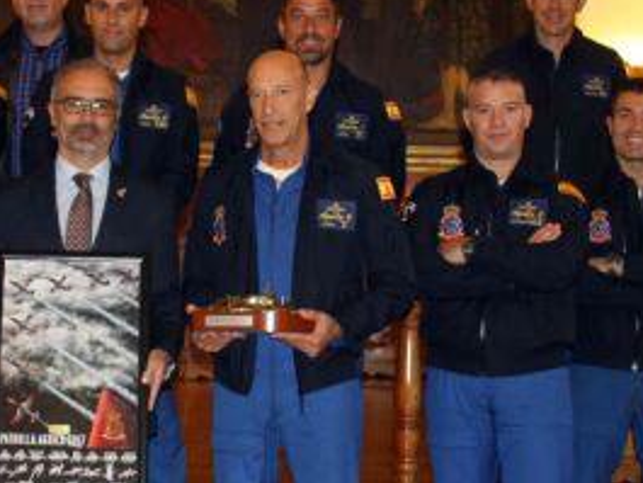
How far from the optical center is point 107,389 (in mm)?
3553

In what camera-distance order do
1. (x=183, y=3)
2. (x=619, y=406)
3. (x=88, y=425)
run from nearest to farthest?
(x=88, y=425)
(x=619, y=406)
(x=183, y=3)

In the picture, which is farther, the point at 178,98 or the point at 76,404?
the point at 178,98

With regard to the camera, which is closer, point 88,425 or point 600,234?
point 88,425

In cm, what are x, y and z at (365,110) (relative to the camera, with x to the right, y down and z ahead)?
(14, -42, 441)

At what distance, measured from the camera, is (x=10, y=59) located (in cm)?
468

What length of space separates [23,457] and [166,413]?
82cm

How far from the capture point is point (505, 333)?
3852mm

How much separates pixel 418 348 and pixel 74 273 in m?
1.92

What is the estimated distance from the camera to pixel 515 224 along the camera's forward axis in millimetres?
3914

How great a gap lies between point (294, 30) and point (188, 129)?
48 centimetres

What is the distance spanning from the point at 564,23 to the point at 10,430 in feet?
8.05

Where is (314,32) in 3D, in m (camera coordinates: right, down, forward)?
(-0.03, -0.65, 4.31)

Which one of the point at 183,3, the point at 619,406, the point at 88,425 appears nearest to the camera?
the point at 88,425

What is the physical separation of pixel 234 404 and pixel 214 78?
7.28m

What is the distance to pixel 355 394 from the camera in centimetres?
369

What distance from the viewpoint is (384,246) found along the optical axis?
3.71 meters

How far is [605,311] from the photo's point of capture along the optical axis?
14.1 feet

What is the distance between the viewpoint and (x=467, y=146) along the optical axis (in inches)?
165

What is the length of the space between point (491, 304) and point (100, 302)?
1099 mm

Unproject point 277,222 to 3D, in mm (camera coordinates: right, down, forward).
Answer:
(-118, -52, 3683)

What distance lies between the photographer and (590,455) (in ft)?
14.0

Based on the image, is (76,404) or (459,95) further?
(459,95)
